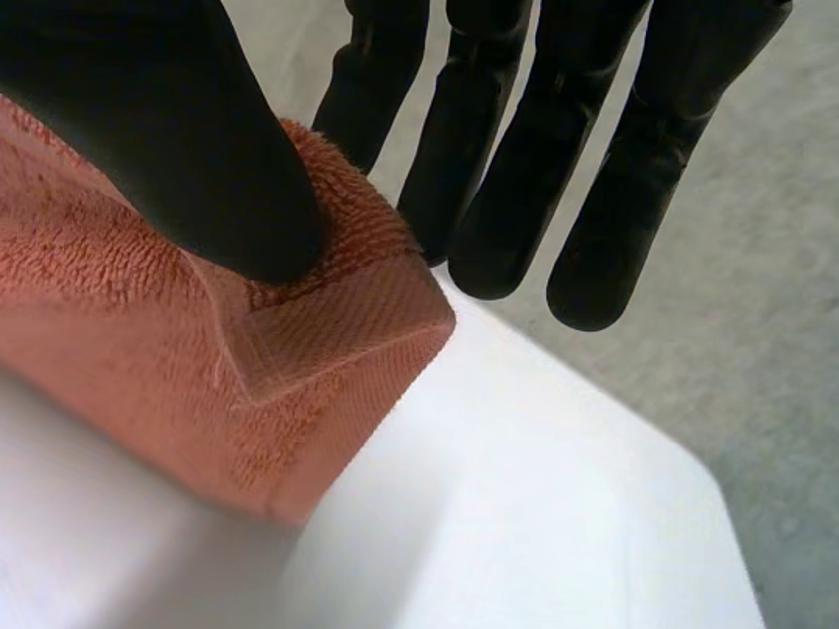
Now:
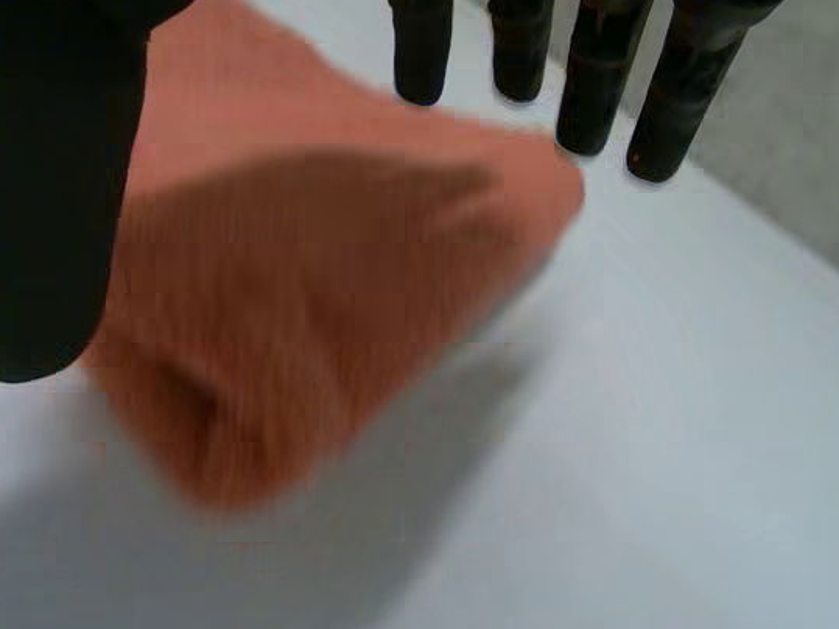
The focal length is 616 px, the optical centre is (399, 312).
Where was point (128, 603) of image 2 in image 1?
out of view
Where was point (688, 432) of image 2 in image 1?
[320, 530]
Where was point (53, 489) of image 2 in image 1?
out of view
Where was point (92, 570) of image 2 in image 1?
out of view
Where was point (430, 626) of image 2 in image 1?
out of view
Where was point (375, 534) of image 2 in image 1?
out of view
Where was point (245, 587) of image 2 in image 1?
out of view
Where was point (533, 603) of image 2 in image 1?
out of view
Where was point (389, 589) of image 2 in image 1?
out of view
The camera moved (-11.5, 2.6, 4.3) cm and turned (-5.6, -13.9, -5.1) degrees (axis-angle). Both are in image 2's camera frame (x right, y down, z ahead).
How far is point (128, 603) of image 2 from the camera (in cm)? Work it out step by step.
Match in image 1: out of view, so can't triangulate
Estimated depth ≈ 16.9 cm
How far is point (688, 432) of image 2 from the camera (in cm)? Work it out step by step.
Match in image 1: (320, 530)
Lens distortion: small
Corrected for the turn = (320, 530) rotated by (5.6, 13.9, 5.1) degrees = (454, 462)
Shift in x = 454 - 688 = -234 px
Pixels from centre = 454 - 399 = 55 px
Depth = (focal length * move right - pixels from centre * move ahead) / shift = (616 * (-11.5) - 55 * 4.3) / (-234) = (-7084 - 236.5) / (-234) = -7320.5 / (-234) = 31.3 cm
